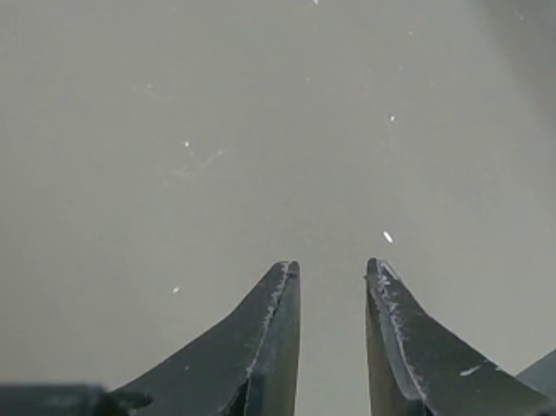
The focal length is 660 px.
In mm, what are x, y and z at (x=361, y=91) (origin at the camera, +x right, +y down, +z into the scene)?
(60, -83, 464)

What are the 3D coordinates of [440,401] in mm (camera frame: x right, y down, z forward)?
(18, 21, 72)

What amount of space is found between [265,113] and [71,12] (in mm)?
138

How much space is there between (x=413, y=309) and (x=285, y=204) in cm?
31.4

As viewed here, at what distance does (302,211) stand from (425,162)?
10.2 centimetres

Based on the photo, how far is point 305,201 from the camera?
42.5 cm

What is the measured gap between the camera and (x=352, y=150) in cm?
44.7

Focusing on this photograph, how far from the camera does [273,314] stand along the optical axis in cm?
10.9

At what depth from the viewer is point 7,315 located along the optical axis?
358mm

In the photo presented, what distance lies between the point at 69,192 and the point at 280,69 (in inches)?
6.39

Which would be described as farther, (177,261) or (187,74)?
(187,74)

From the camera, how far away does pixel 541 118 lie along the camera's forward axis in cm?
50.1

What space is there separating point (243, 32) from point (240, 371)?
15.56 inches

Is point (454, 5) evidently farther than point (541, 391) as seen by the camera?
Yes

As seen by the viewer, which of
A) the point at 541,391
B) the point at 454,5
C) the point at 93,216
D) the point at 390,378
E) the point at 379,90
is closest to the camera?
the point at 390,378

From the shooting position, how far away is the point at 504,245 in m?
0.455

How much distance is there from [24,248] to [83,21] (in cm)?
15.2

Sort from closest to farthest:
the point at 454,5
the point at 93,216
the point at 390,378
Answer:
the point at 390,378, the point at 93,216, the point at 454,5

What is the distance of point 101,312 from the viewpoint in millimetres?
371

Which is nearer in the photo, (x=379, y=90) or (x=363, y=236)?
(x=363, y=236)

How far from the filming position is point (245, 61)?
0.447m

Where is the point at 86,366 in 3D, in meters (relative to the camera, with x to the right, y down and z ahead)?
(-0.101, 0.084, 0.360)

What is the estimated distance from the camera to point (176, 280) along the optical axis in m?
0.387
